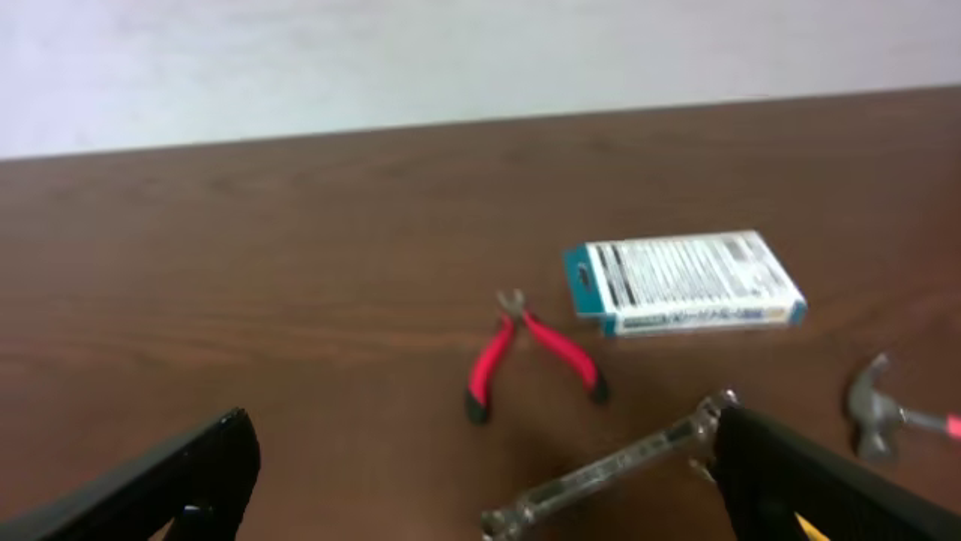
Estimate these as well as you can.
What's the physical length of the box (cm)?
=> It's about 14.5 cm long.
Tell me which of the silver wrench and the box sits nearer to the lens.
=> Should be the silver wrench.
